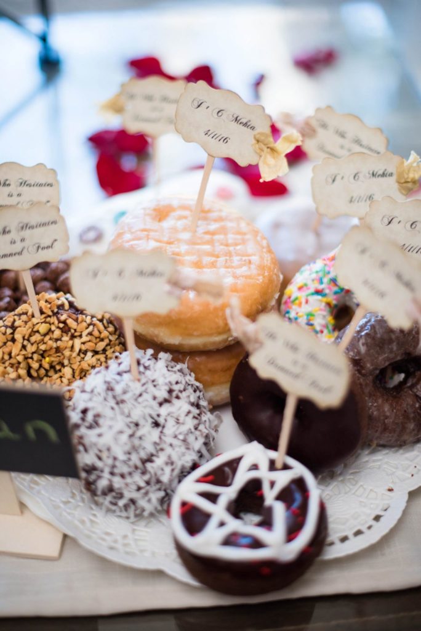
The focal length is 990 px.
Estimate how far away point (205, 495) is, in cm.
52.3
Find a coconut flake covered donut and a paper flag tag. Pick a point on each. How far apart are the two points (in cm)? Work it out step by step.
Coconut flake covered donut: pixel (140, 432), depth ≈ 53.8 cm
Paper flag tag: pixel (123, 282), depth ≈ 52.3 cm
Offset in the image plane ≈ 8.1 cm
Depth offset = 53.8 - 52.3 = 1.5 cm
Straight-line distance = √(offset in the image plane² + depth offset²) = √(8.1² + 1.5²) = 8.2 cm
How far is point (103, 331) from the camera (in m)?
0.599
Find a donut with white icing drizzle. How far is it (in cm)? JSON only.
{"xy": [247, 522], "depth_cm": 54.2}
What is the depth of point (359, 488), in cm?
57.2
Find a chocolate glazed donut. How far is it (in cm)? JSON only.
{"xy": [308, 421], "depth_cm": 54.9}
